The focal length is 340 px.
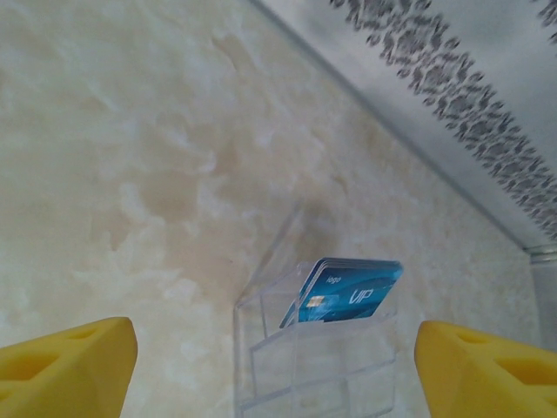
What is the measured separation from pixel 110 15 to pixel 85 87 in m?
0.059

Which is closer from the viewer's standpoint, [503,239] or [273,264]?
[273,264]

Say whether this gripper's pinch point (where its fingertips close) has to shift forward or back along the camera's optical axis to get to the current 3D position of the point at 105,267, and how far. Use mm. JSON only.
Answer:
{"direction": "forward", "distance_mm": 92}

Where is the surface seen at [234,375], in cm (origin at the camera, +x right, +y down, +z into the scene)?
(-2.5, 10.5, 21.9)

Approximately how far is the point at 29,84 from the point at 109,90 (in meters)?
0.041

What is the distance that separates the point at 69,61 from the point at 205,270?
14.9 cm

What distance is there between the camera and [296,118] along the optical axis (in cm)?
31.8

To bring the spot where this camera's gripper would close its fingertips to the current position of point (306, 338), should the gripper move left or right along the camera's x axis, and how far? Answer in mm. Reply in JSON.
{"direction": "right", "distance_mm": 26}

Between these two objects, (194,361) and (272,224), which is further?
(272,224)

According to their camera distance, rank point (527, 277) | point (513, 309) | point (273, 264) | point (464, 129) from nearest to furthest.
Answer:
point (273, 264)
point (464, 129)
point (513, 309)
point (527, 277)

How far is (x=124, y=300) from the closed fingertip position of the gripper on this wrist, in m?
0.126

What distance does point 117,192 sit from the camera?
0.652ft

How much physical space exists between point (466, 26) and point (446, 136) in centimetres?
17.0

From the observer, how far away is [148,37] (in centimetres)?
23.6

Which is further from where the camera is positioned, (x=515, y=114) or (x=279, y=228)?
(x=515, y=114)

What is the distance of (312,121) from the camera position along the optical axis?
334 mm

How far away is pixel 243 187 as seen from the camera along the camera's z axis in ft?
0.851

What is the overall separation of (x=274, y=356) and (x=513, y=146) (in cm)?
45.2

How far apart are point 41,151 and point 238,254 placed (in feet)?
0.435

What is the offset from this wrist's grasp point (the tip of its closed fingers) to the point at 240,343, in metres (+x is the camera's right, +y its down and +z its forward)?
(-0.022, 0.053, 0.134)

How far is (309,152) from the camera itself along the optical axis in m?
0.319

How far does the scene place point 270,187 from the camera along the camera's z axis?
0.277m

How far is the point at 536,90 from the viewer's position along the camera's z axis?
38.3 centimetres

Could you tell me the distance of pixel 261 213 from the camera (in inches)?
10.44

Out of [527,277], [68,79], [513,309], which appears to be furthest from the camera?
[527,277]

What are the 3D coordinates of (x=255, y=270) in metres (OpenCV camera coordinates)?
(-0.013, 0.042, 0.249)

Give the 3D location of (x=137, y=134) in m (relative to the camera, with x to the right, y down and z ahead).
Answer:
(-0.085, -0.049, 0.215)
